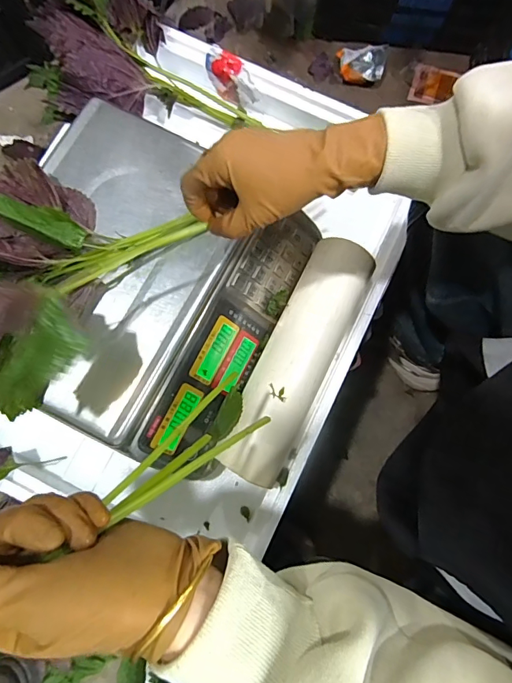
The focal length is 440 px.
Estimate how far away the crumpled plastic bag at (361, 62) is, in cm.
89.8
